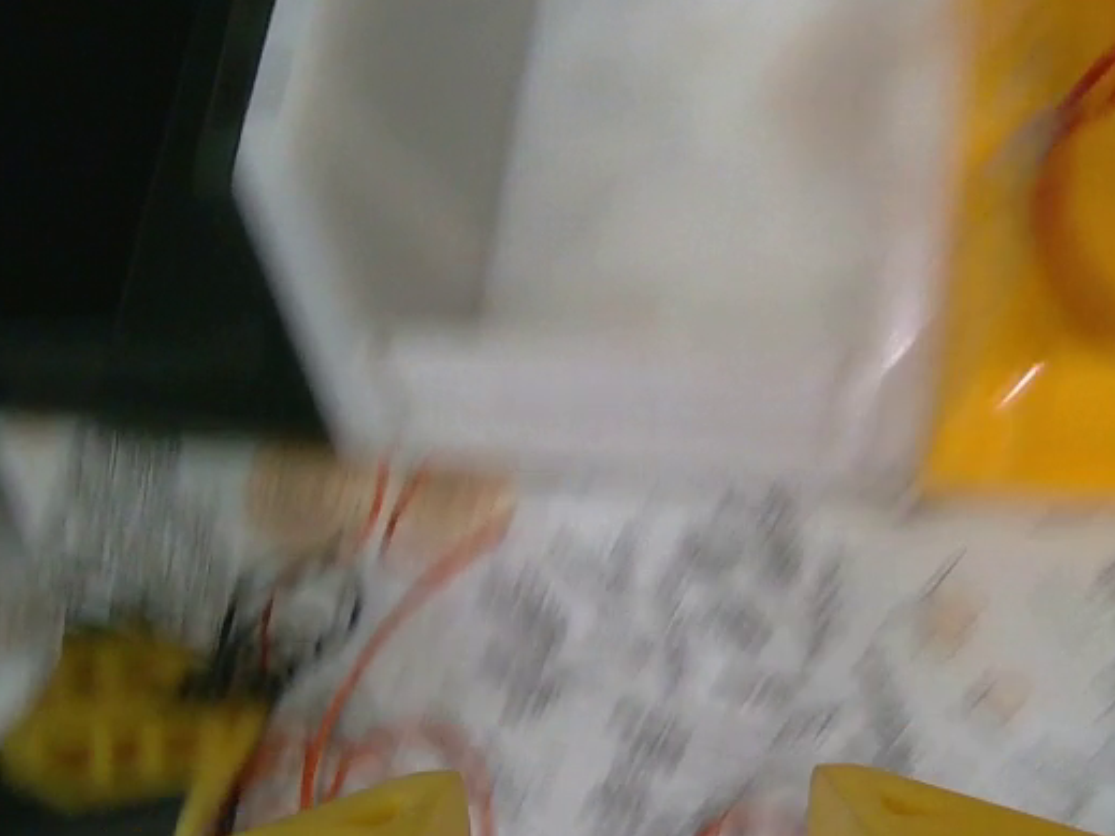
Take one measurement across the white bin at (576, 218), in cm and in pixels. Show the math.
Physical size ≈ 12.0 cm
Opposite edges: (240, 196), (944, 230)
Size in pixels = √((944 - 240)² + (230 - 196)²) = 705 px
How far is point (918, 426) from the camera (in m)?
0.142
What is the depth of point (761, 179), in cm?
20.4
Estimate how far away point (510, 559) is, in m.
0.203
